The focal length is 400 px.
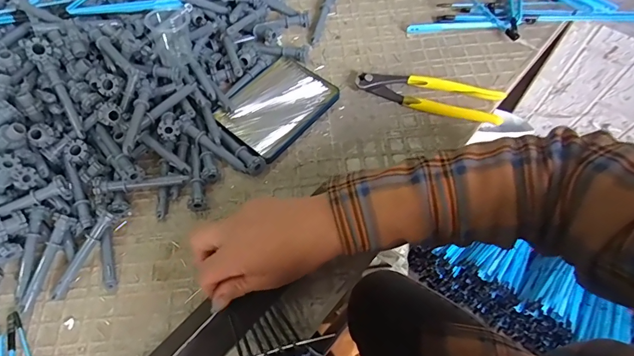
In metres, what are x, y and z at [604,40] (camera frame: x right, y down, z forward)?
(0.484, -0.234, 0.703)

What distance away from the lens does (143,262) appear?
15.22 inches

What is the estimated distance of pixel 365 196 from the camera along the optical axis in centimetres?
31.2

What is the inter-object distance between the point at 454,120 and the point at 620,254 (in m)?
0.232

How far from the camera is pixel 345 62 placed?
510 mm

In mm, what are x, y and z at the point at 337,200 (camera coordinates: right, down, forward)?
(15, 18, 317)

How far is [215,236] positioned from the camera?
325 millimetres

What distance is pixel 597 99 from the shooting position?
78.7cm

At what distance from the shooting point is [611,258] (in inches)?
10.38

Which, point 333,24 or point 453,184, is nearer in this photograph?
point 453,184

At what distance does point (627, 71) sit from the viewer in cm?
71.9

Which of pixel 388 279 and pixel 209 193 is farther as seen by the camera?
pixel 388 279

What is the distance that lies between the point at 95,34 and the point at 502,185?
0.438 m

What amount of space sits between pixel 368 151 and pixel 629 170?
0.747 ft

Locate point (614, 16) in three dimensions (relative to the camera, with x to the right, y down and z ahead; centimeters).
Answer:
(35.5, -19.4, 49.9)

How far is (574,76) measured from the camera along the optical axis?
788 millimetres

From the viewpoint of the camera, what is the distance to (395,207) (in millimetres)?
308

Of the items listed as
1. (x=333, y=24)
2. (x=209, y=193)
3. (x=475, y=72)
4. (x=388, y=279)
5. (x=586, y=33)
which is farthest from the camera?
(x=586, y=33)

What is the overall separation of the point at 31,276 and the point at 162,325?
14.3 centimetres

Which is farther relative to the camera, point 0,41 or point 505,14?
point 505,14

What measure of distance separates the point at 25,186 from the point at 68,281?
10.4cm

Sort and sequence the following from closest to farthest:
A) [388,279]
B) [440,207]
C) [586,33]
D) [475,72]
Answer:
[440,207]
[475,72]
[388,279]
[586,33]

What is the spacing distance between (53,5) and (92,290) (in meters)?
0.349
